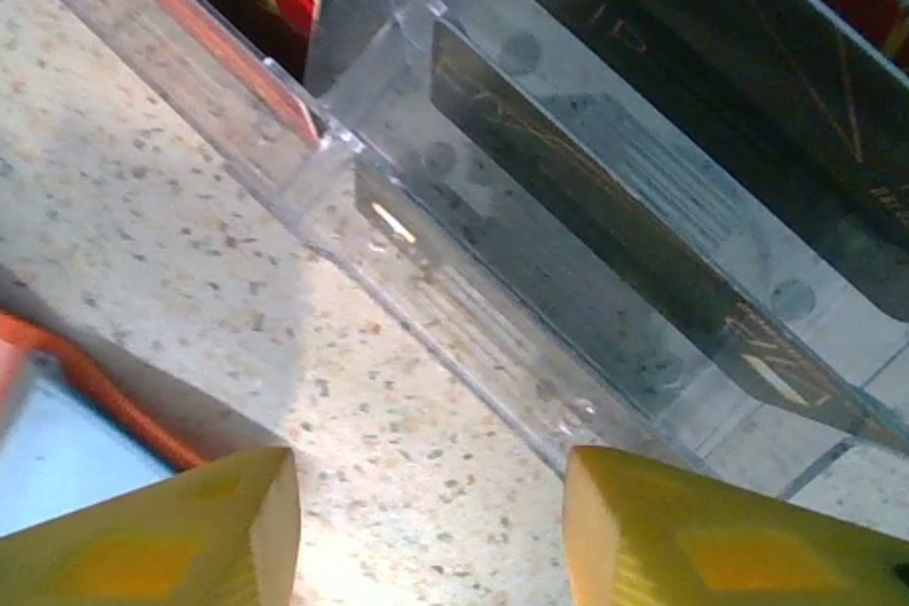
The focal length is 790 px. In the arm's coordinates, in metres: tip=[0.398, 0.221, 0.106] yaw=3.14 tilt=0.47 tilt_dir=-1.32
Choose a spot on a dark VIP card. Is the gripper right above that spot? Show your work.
Dark VIP card: pixel (729, 328)
Spot straight below the gripper: (478, 340)
Offset right in the image ≈ 0.043 m
Offset up in the image ≈ 0.013 m
Image right, in the arm's axes = (cos(yaw), sin(yaw)) = (cos(3.14), sin(3.14)) = (-1.000, 0.002)
Image up, in the arm's axes = (-sin(yaw), cos(yaw)) = (-0.002, -1.000)
Move = offset right × image right + offset up × image up = 0.043 × (-1.000, 0.002) + 0.013 × (-0.002, -1.000) = (-0.043, -0.013) m
Goal = tip + move = (0.398, 0.221) + (-0.043, -0.013) = (0.355, 0.208) m
Length of the move = √((-0.043)² + (-0.013)²) = 0.045 m
Lined up (within 0.02 m)? 0.045 ≥ 0.02, so no
